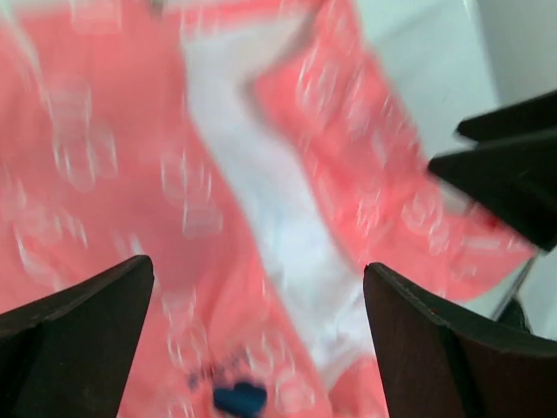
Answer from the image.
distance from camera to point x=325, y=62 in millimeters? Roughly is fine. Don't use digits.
Three hundred seventy-two millimetres
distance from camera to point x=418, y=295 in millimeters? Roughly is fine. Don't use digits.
One hundred four millimetres
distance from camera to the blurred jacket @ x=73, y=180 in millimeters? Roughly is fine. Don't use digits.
Two hundred sixty-five millimetres
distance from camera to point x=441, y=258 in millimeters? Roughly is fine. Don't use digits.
Four hundred twenty-seven millimetres
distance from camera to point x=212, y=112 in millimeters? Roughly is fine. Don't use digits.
Three hundred twenty-nine millimetres
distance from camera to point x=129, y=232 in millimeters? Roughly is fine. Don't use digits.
Two hundred seventy-nine millimetres
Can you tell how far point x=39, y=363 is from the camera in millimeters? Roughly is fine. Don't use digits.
Seventy-nine millimetres
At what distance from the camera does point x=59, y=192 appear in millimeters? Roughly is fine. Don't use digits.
Two hundred sixty-one millimetres
